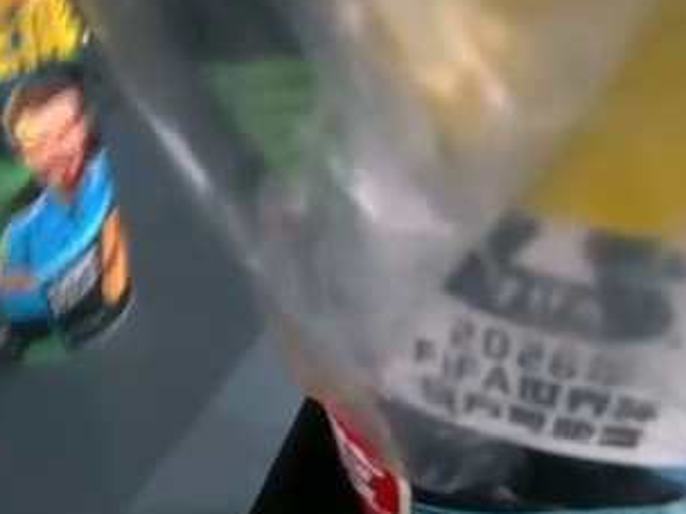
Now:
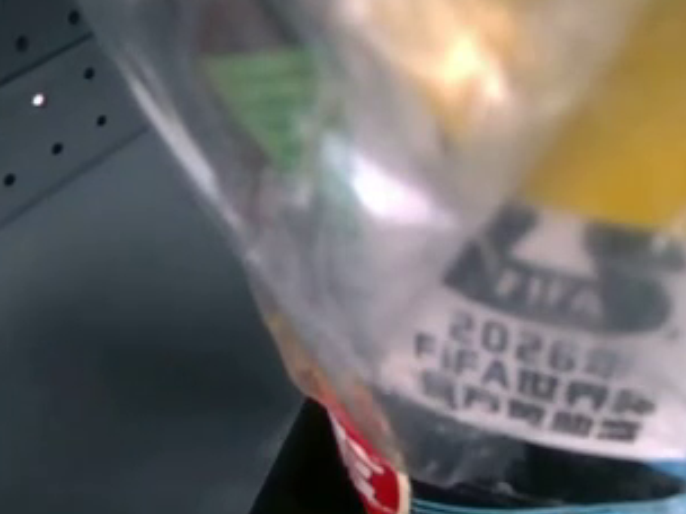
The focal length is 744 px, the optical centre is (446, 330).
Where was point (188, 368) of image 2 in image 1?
[1, 490]
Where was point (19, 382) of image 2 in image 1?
out of view
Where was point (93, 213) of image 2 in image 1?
out of view
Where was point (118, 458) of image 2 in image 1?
out of view
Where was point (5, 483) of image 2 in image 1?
out of view
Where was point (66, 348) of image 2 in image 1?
out of view
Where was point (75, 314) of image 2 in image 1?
out of view
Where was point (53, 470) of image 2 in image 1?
out of view
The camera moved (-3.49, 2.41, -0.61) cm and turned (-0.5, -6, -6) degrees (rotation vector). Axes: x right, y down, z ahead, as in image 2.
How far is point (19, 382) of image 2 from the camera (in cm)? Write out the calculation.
In image 1: out of view, so can't triangulate
Depth by eye ≈ 25.9 cm
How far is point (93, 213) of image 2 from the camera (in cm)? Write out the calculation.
In image 1: out of view, so can't triangulate
Depth by eye ≈ 31.6 cm
